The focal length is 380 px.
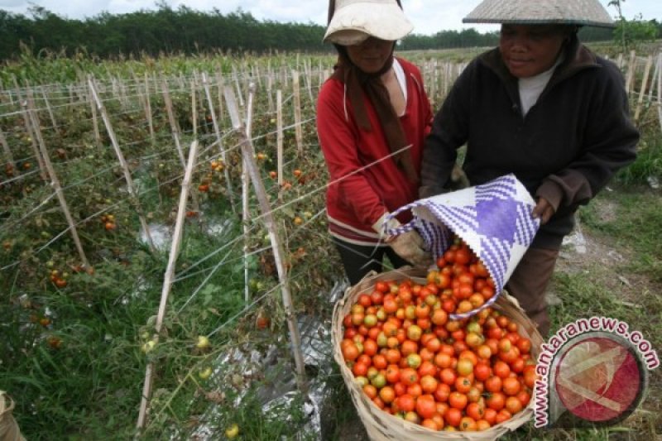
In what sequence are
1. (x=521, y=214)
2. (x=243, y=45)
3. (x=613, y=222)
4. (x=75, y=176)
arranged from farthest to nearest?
(x=243, y=45) → (x=613, y=222) → (x=75, y=176) → (x=521, y=214)

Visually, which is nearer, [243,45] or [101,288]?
[101,288]

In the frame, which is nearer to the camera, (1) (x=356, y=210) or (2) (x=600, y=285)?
(1) (x=356, y=210)

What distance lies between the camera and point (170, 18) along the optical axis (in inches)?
1291

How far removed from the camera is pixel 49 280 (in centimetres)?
273

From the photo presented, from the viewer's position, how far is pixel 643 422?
6.23ft

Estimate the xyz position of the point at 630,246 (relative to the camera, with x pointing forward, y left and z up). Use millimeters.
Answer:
(3486, -2774, -246)

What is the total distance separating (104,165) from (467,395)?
3783mm

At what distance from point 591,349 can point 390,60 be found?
4.31ft

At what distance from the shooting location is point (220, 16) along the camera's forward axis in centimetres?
3612

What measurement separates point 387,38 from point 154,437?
75.5 inches

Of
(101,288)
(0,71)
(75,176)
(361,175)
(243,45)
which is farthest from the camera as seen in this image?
(243,45)

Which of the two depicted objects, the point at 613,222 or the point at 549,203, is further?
the point at 613,222

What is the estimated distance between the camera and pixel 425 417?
124 cm

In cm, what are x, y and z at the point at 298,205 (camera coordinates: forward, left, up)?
(246, 21, 10)

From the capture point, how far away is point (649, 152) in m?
4.73

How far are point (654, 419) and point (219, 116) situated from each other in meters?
5.99

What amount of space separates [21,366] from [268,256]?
151 cm

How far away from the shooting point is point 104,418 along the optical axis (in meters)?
2.08

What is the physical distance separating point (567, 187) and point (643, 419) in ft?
4.73

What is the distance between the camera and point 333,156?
1601 millimetres

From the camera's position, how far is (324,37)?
143 centimetres

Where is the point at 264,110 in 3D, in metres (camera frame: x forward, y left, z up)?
(5.60, 0.99, 1.64)
